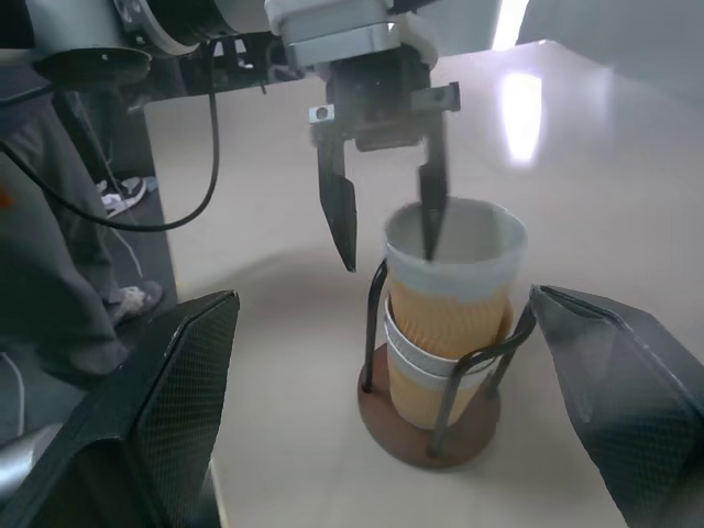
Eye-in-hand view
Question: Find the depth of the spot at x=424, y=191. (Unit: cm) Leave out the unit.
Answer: 21.6

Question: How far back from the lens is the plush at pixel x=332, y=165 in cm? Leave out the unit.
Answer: not found

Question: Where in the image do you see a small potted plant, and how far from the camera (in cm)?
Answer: can't see any small potted plant

